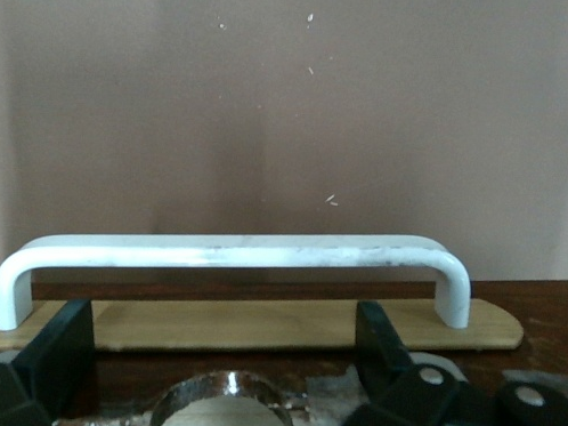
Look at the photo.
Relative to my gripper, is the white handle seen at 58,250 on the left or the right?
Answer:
left
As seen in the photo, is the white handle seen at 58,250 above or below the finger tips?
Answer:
above
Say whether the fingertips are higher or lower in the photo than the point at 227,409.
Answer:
higher
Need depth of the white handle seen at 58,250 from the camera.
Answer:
6.3 in
